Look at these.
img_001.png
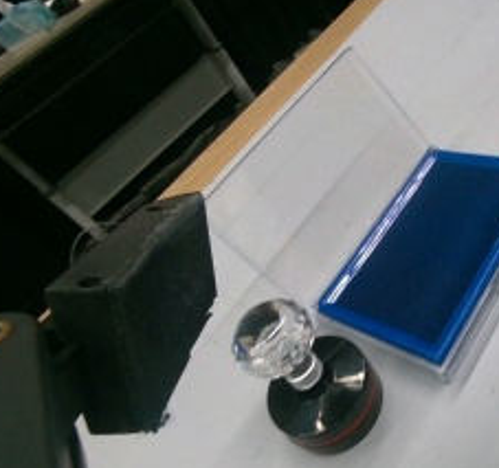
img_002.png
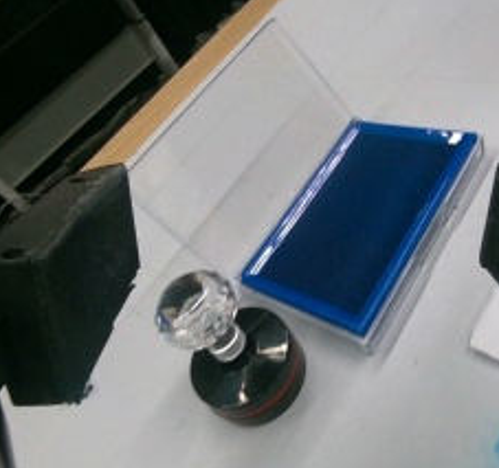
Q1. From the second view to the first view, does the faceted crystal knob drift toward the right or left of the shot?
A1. right

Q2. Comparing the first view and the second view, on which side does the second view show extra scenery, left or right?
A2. right

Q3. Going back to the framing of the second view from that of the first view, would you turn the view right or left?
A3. right

